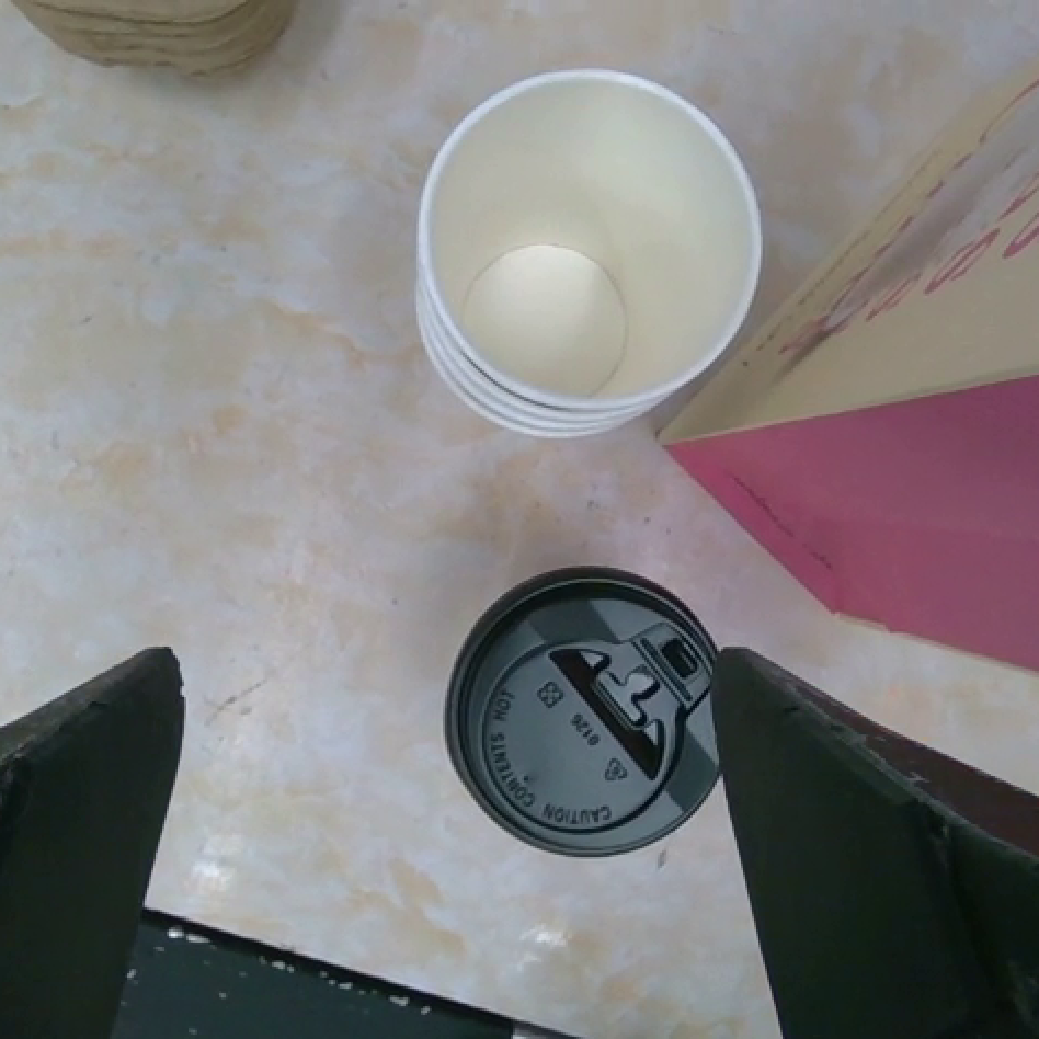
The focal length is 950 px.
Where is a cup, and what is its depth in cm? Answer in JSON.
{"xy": [590, 220], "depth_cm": 32.0}
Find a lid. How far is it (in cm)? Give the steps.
Pixel: (577, 702)
Opposite edges: (583, 568), (583, 853)
Span in the image = 853 - 568 = 285 px
Real span ≈ 8.7 cm
Distance = focal length × real span / span in the image = 950 × 8.7 / 285 = 29.0 cm
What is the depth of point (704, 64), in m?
0.405
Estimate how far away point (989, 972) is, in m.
0.072
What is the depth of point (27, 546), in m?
0.399
